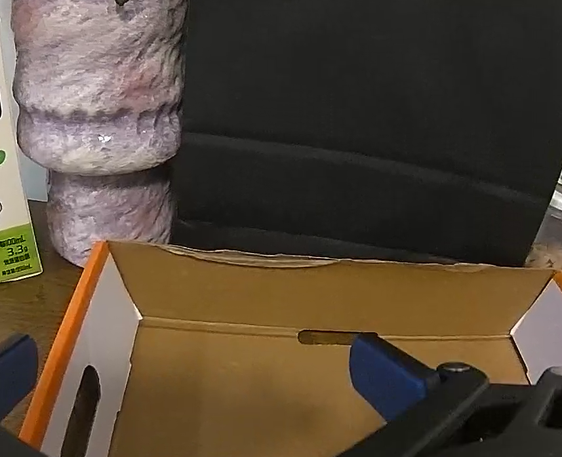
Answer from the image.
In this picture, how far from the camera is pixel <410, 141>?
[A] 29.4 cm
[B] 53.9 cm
[A]
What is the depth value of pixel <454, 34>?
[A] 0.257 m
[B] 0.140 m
[A]
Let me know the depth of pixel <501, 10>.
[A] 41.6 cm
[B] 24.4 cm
[B]
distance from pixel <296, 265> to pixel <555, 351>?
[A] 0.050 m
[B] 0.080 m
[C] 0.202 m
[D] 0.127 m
[C]
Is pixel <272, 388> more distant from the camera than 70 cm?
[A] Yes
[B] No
[B]
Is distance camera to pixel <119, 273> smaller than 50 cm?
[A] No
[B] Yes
[B]
